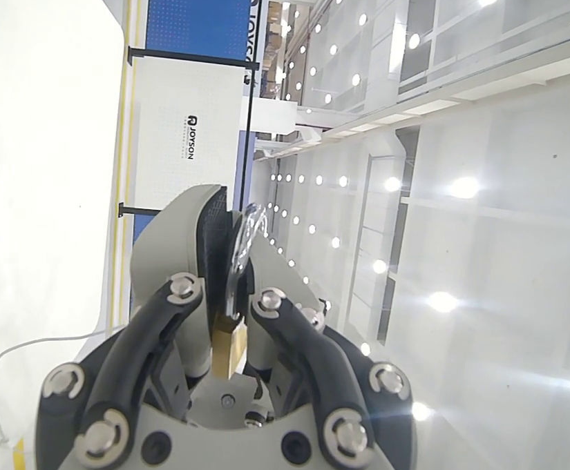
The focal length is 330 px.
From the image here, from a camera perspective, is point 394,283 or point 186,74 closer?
point 186,74

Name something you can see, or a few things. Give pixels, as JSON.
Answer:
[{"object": "shiny shackle", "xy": [241, 242]}]

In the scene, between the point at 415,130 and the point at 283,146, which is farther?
the point at 283,146

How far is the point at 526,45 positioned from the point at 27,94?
587.3 centimetres

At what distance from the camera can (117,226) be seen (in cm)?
301.3

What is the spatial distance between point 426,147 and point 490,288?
249.5cm

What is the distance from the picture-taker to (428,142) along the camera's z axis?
5998mm

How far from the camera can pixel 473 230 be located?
5490 millimetres

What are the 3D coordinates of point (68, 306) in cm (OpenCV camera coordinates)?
(-34.2, 11.5, 47.8)

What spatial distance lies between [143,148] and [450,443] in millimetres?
6694

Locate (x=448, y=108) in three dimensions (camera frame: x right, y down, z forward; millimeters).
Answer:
(2661, -2076, 5642)

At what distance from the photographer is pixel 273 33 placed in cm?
736.6

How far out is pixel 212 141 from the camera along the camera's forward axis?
10.050 ft

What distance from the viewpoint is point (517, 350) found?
5.118 meters

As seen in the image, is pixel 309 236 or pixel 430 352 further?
pixel 309 236

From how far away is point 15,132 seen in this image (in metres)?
0.273

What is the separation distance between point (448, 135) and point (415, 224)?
159.1cm

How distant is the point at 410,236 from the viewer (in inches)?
251.09
